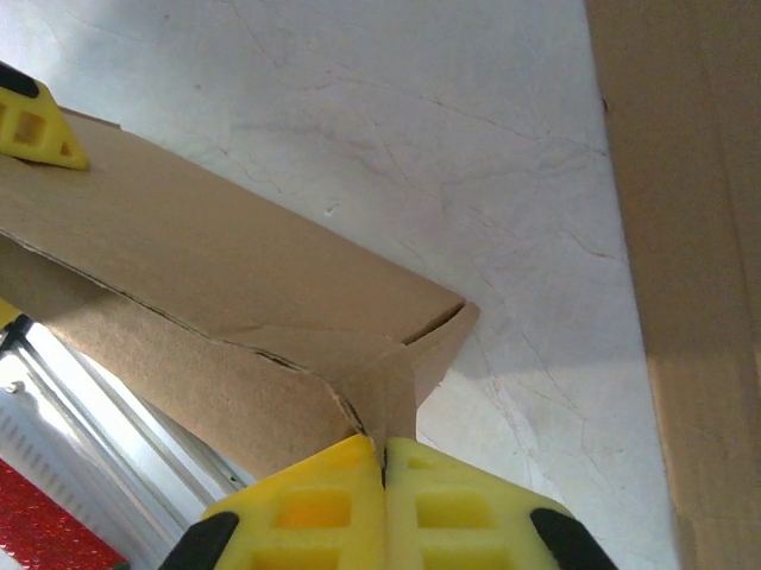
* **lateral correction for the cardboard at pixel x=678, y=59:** 152 mm right.
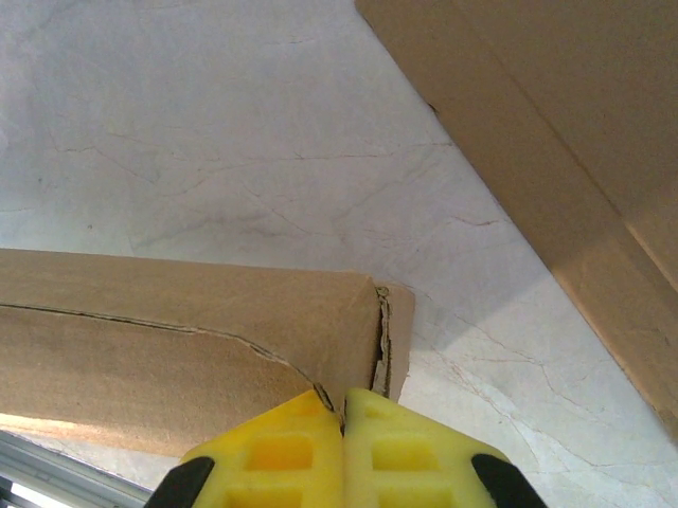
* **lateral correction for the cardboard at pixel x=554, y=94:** 128 mm right.
